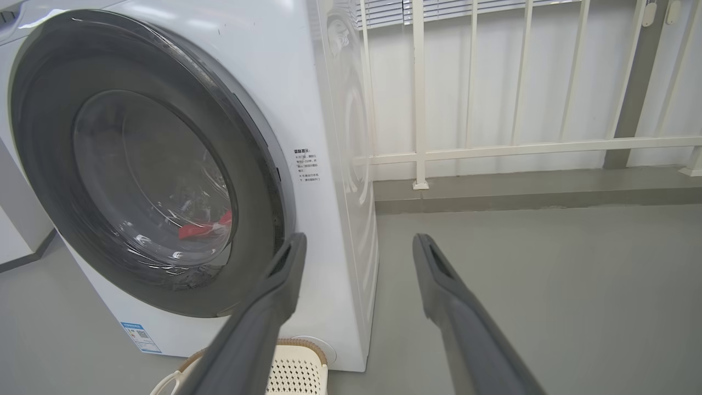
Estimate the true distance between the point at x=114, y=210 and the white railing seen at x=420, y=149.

1173 mm

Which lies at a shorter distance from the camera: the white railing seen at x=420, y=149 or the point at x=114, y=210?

the point at x=114, y=210

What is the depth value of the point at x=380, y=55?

1254 mm

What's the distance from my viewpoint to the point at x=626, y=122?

1196 mm

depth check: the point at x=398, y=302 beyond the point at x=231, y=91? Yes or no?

yes

